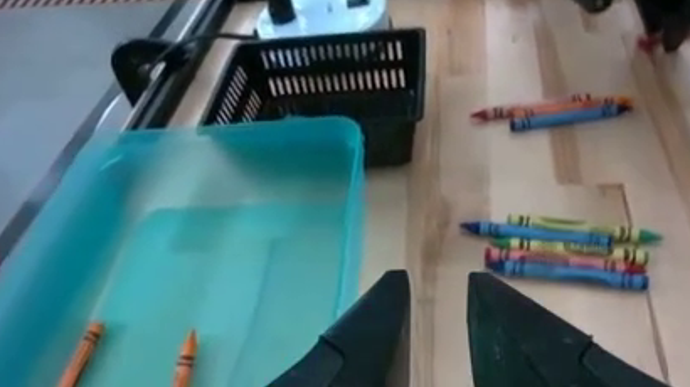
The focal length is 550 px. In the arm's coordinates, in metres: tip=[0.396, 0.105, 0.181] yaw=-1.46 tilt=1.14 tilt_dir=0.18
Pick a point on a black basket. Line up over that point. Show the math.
Black basket: pixel (349, 74)
Spot straight below the gripper: below the image
Error right in the image ≈ -0.067 m
Error up in the image ≈ 0.327 m
Image right, in the arm's axes = (cos(yaw), sin(yaw)) = (cos(-1.46), sin(-1.46)) = (0.111, -0.994)
Image up, in the arm's axes = (-sin(yaw), cos(yaw)) = (0.994, 0.111)
Move = error right × image right + error up × image up = -0.067 × (0.111, -0.994) + 0.327 × (0.994, 0.111) = (0.318, 0.103) m
New position = tip + move = (0.396, 0.105) + (0.318, 0.103) = (0.714, 0.208) m
Length of the move = √(0.318² + 0.103²) = 0.334 m
Lined up before moving (within 0.02 m)? 0.334 ≥ 0.02, so no
